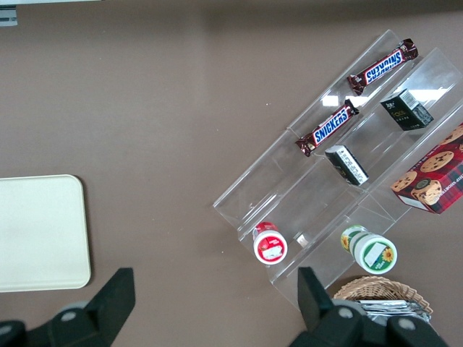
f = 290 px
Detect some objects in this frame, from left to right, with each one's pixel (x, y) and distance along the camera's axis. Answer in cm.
brown candy bar: [309, 142], 53.8 cm
clear acrylic display rack: [311, 205], 62.1 cm
small black box: [343, 161], 46.0 cm
white green cup: [374, 252], 37.9 cm
small black box: [403, 107], 47.5 cm

